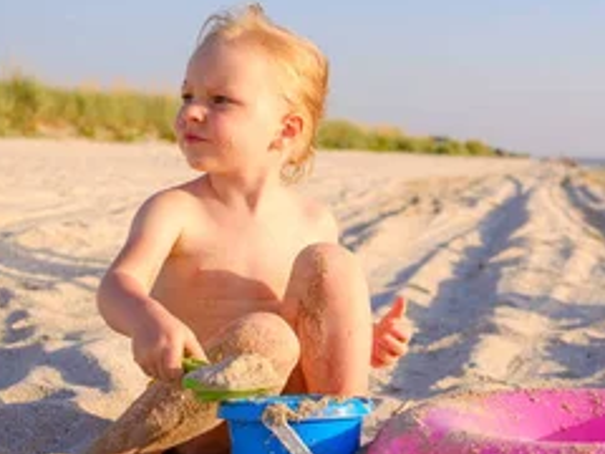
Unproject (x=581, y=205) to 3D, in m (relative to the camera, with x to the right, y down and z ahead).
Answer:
(3.68, -0.28, 14.57)

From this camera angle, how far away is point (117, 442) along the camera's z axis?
2.68 metres

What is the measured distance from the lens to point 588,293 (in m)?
5.91

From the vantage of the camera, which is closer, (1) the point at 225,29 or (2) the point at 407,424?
(2) the point at 407,424

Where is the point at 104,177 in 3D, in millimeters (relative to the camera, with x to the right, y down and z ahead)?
(-1552, -393, 9330)

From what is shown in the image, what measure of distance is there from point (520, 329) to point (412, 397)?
128 centimetres

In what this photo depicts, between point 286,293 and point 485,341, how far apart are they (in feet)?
6.41

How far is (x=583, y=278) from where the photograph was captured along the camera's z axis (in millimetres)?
6496

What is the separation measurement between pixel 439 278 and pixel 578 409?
380cm

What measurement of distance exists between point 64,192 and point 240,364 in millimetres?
5779

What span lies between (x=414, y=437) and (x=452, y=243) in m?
6.10

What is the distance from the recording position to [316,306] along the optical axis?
8.56 feet

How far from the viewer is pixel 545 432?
8.64ft

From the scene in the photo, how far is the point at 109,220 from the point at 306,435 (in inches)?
179

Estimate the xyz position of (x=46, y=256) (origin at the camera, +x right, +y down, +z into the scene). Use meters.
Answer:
(-1.21, 0.14, 5.67)

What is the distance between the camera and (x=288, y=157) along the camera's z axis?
2.93m

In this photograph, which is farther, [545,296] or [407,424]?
[545,296]

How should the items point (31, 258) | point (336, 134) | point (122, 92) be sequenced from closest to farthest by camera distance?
point (31, 258), point (122, 92), point (336, 134)

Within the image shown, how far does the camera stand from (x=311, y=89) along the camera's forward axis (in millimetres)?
2874

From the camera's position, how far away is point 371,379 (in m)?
3.86

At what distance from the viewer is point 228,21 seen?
2.86 m

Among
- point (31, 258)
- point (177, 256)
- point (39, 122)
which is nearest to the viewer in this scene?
point (177, 256)

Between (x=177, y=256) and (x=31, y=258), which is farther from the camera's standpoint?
(x=31, y=258)
